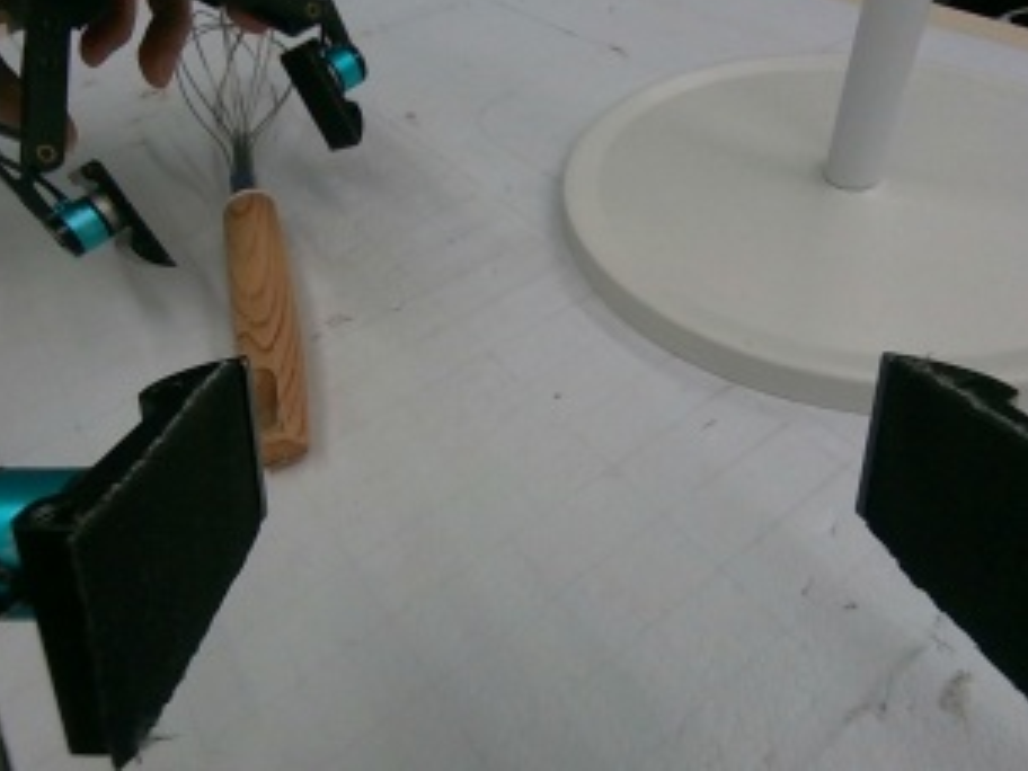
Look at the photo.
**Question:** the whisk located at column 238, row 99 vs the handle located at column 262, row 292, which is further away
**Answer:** whisk

